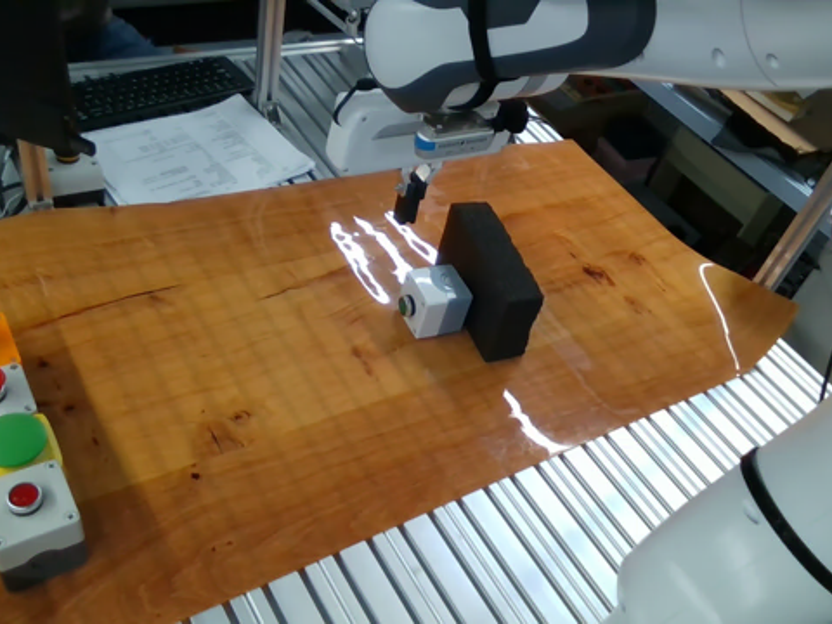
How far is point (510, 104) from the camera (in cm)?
80.3
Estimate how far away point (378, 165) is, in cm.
77.4
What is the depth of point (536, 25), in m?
0.485
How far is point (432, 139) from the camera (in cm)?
78.9
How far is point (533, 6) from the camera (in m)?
0.484
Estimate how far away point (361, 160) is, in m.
0.757
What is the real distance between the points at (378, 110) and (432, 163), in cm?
11.3
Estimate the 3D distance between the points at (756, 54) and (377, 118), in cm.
38.9
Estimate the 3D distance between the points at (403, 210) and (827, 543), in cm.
54.6
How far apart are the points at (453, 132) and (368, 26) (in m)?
0.217
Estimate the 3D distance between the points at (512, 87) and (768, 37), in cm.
24.8
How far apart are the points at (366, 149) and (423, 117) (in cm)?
6.3
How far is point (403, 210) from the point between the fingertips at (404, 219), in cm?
2.4
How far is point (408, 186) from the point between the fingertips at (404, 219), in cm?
5.6
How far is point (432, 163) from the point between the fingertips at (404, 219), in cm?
8.2
